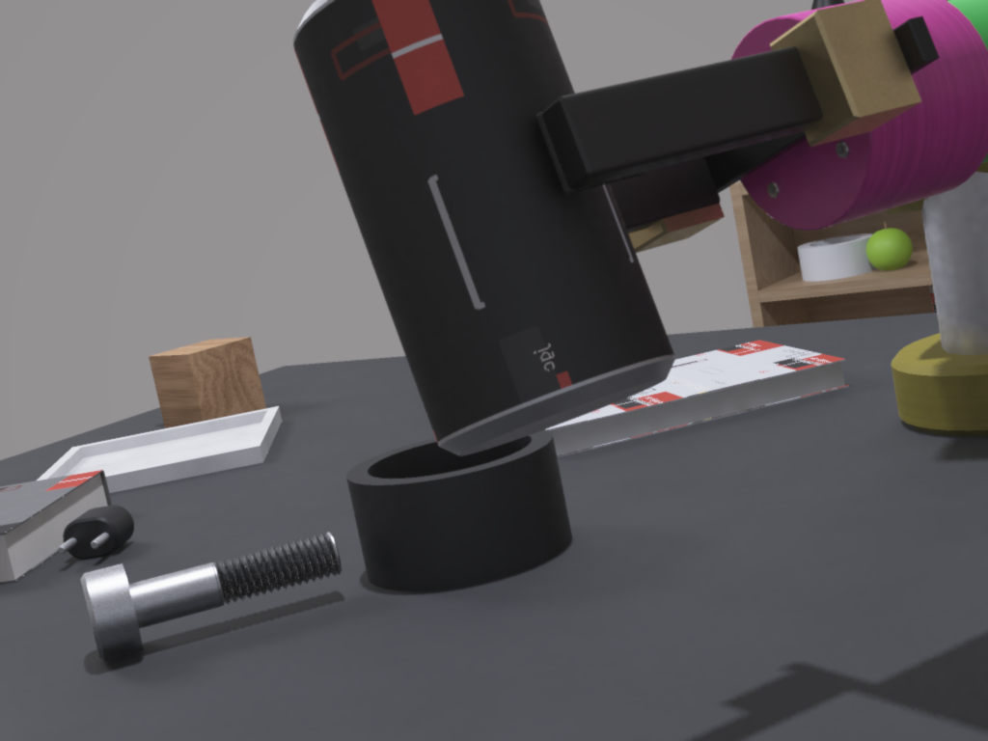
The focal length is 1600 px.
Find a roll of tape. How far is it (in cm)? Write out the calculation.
Pixel: (458, 512)
Endpoints: (358, 530), (563, 489)
Apparent span = sqrt((563 - 358)^2 + (530 - 489)^2) = 209 px
Physical span: about 9.3 cm
Distance = focal length * physical span / apparent span = 1600 * 9.3 / 209 = 71.2 cm
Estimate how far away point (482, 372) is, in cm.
39.3
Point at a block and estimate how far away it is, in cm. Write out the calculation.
Pixel: (207, 381)
Endpoints: (156, 392), (257, 369)
Apparent span = sqrt((257 - 156)^2 + (392 - 369)^2) = 104 px
Physical span: about 8.4 cm
Distance = focal length * physical span / apparent span = 1600 * 8.4 / 104 = 129.2 cm
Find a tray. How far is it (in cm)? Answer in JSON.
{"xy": [175, 449], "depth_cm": 117.3}
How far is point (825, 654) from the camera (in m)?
0.527
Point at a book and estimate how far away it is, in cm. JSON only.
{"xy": [705, 394], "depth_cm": 92.3}
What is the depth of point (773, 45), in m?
0.434
